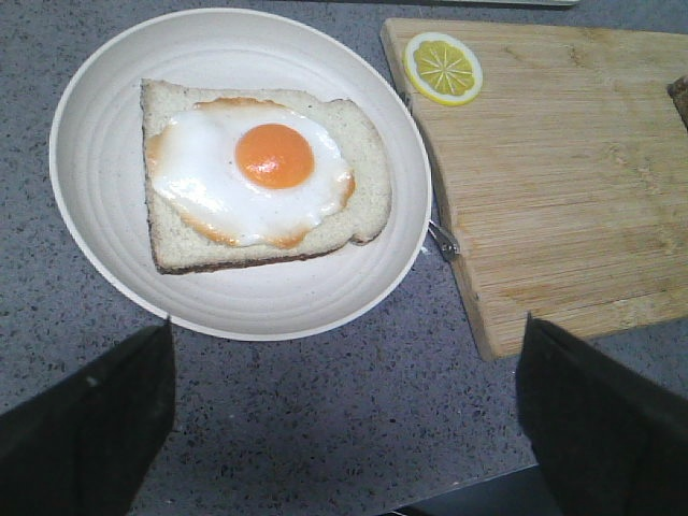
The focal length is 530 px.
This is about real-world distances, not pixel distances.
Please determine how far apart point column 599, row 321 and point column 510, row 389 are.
Best guess: 7.5 centimetres.
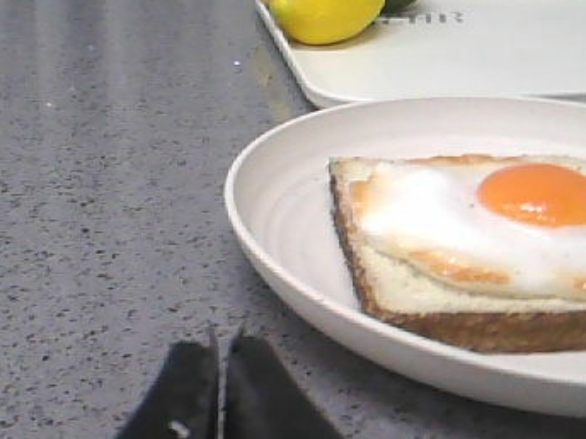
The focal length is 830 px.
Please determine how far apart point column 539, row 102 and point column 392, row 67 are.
Best guess: 13.9 centimetres.
